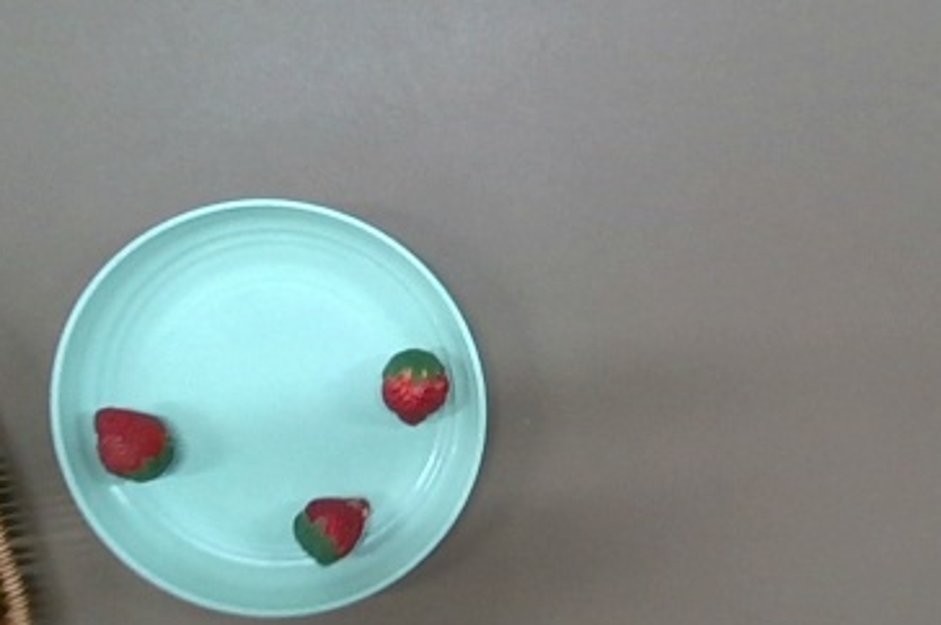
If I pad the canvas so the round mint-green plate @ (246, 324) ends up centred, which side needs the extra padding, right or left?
left
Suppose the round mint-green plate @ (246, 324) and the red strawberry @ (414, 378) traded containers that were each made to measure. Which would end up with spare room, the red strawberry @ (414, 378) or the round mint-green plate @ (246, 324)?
the red strawberry
